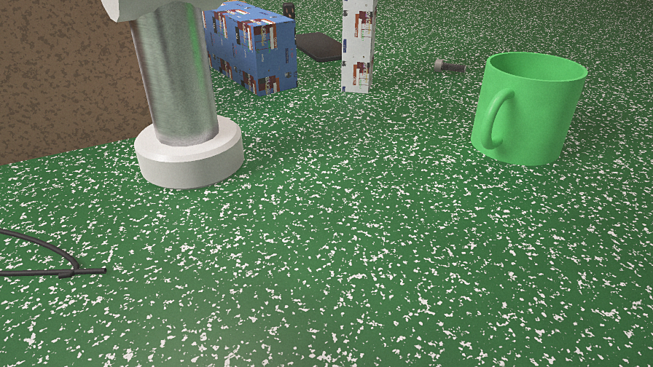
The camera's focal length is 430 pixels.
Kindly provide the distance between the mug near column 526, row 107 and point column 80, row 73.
about 42.5 cm
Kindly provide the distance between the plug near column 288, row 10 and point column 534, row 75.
about 63.0 cm
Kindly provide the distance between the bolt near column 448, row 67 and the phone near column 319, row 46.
about 22.7 cm
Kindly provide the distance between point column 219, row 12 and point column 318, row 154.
about 28.9 cm
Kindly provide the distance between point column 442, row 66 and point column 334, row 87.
about 17.6 cm
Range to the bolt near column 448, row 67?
about 64.9 cm
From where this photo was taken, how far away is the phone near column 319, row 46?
about 74.6 cm
